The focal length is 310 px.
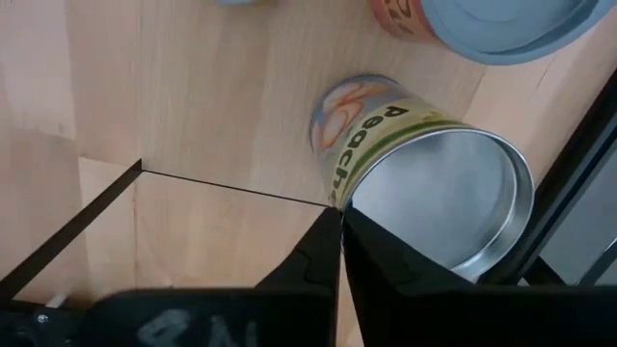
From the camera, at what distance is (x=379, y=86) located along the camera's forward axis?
0.531 feet

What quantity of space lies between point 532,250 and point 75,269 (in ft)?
1.40

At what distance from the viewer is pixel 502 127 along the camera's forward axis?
24.3 centimetres

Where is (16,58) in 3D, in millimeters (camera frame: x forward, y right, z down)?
(221, -205, -82)

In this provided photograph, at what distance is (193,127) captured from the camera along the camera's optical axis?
0.20 meters

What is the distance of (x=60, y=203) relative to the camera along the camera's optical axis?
273 mm

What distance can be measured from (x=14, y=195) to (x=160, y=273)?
0.457 feet

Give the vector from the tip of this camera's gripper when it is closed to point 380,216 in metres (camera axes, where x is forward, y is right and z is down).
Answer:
(0.029, 0.022, 0.000)

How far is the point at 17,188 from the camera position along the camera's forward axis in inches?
10.46

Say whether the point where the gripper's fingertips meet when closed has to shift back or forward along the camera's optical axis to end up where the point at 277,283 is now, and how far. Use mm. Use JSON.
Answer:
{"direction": "back", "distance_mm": 51}

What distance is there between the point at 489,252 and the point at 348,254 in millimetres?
82

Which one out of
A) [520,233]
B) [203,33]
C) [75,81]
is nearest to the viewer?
[520,233]

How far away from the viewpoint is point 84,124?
0.24 meters

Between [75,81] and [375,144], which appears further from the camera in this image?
[75,81]

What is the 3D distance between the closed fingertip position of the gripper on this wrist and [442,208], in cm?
5.7

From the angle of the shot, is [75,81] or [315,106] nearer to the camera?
[315,106]

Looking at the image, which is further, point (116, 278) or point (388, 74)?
point (116, 278)

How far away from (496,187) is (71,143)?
29.3cm

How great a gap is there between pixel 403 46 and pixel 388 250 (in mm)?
142

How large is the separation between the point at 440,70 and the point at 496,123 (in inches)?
3.63

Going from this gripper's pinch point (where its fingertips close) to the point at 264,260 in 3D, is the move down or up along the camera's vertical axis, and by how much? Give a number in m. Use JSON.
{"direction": "down", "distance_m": 0.064}

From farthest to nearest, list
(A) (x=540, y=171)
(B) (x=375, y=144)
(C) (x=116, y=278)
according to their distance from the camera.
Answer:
(C) (x=116, y=278) → (A) (x=540, y=171) → (B) (x=375, y=144)

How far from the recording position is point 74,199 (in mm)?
271

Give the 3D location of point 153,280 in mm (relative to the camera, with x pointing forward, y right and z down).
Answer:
(312, -152, 106)

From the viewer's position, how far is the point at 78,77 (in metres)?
0.23

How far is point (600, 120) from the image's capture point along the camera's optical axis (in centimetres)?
23.2

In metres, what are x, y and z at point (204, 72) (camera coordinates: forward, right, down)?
(0.182, -0.059, -0.059)
